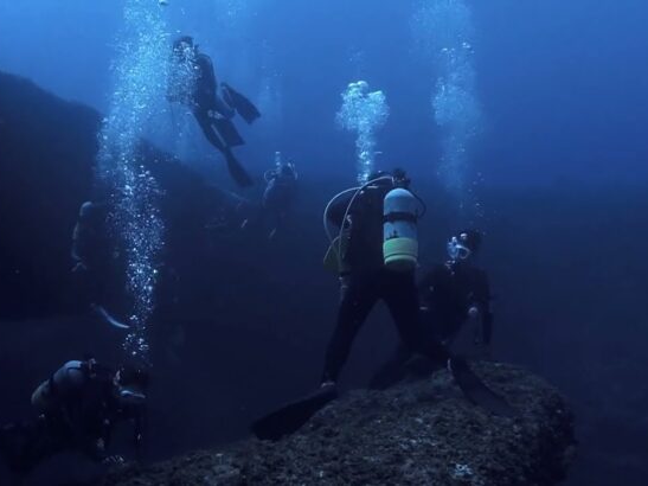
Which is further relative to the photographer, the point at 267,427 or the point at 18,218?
the point at 18,218

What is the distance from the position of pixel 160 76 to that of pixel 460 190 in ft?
41.2

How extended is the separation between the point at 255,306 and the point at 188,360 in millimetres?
1719

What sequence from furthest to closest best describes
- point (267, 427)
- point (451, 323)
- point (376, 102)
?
1. point (376, 102)
2. point (451, 323)
3. point (267, 427)

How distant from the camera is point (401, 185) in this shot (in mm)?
4608

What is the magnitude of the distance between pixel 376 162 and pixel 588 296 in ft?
106

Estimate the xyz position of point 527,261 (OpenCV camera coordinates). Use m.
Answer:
(5.59, 0.50, 15.74)

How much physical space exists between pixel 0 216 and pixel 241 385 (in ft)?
17.3

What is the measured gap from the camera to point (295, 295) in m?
11.7

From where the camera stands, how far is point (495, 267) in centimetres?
1502

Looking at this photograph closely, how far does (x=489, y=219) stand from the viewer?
1858 cm

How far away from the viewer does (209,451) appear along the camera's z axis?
164 inches

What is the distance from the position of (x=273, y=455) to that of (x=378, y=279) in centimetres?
164

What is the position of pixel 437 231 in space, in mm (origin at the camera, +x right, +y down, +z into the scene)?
(3057, -305, 15335)

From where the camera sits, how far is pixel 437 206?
17.4 meters

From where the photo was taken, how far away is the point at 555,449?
4290mm

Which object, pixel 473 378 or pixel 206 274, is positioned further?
pixel 206 274

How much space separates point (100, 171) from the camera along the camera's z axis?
10.7 m

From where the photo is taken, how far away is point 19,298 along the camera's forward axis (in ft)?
30.7

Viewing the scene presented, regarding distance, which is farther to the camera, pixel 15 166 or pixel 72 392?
pixel 15 166

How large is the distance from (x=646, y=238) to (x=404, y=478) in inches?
642

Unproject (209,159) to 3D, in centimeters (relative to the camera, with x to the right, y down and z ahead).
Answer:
(-561, -407, 2724)

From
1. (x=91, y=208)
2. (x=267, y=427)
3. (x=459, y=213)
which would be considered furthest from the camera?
(x=459, y=213)
